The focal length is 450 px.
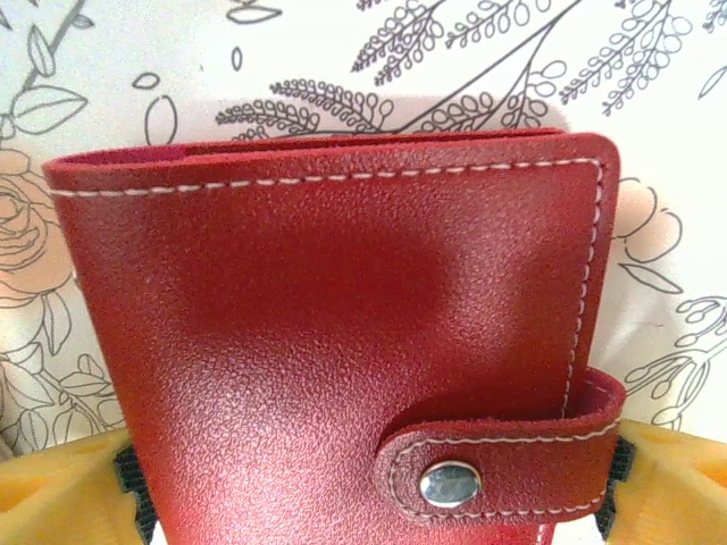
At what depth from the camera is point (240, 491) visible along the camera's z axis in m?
0.07

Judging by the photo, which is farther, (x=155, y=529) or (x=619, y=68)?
(x=155, y=529)

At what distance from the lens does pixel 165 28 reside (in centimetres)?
6.1

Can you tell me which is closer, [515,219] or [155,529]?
[515,219]

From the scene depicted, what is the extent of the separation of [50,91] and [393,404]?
0.07 metres

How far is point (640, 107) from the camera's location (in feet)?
0.21

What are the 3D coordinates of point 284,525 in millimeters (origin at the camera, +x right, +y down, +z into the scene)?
(-14, 44, 76)

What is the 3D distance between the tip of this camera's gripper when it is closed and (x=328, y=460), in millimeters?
25

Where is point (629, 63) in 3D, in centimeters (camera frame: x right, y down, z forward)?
(3.8, -3.0, 6.3)

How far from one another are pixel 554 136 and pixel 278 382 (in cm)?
5.0

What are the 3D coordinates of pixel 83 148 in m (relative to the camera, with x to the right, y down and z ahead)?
(-0.044, -0.019, 0.068)

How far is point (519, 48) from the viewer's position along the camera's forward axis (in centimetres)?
6.2

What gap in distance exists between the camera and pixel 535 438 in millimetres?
66

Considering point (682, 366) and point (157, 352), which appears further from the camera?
point (682, 366)

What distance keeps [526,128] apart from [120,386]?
7.1 centimetres

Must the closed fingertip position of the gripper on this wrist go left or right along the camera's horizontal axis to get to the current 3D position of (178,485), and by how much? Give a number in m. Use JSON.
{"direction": "left", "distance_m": 0.032}

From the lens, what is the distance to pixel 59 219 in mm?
56

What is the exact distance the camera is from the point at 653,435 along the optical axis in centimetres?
7.9

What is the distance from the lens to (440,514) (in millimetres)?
69

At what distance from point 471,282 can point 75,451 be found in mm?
73

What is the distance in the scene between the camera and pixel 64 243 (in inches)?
2.94

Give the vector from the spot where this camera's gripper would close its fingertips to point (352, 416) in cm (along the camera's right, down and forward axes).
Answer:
(-0.3, -1.4, -2.6)

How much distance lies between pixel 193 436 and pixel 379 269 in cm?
3.9

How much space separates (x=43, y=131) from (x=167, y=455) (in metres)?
0.05
